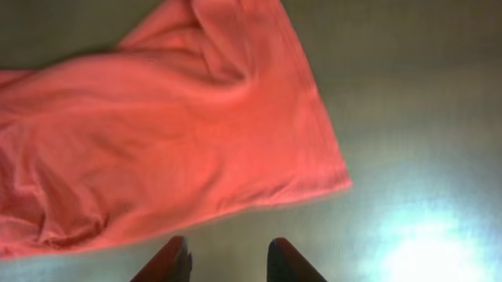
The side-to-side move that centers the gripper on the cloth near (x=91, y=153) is 194mm to the left.
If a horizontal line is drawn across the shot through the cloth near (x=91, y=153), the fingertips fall below it.
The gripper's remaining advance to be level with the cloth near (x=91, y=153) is 319mm.
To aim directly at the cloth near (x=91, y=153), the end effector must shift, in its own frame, down.
